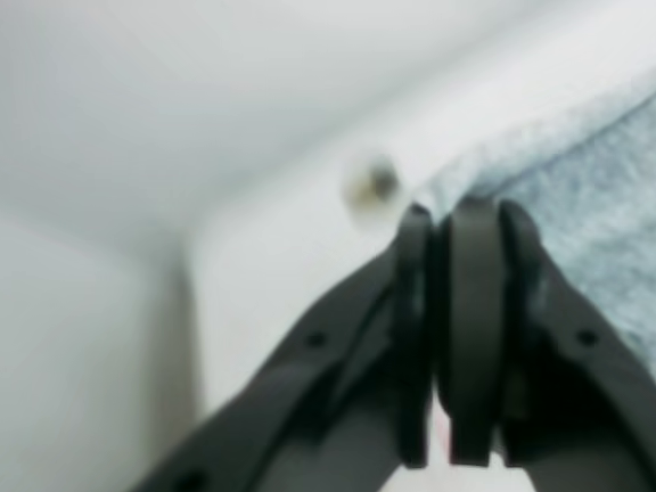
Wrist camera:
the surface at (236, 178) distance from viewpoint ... 61 cm
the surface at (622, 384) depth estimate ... 7 cm
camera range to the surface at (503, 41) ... 52 cm
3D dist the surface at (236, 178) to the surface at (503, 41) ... 27 cm
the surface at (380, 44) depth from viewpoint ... 52 cm
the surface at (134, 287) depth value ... 68 cm
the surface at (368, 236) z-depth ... 55 cm
